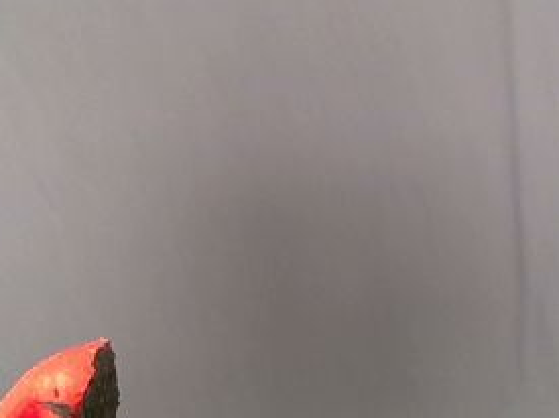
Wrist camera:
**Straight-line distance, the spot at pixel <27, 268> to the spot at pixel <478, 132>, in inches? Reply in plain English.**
It comes to 6.2 in.

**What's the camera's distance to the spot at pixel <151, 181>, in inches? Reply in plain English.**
10.4 in from the camera.

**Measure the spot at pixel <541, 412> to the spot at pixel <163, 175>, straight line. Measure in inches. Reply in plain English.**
Straight line: 6.2 in.

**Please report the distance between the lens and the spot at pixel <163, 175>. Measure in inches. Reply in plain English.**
It's roughly 10.3 in from the lens.

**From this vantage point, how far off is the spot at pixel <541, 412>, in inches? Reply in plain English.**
11.1 in, roughly.

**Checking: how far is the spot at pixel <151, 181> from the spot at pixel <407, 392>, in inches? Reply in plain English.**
roughly 4.5 in

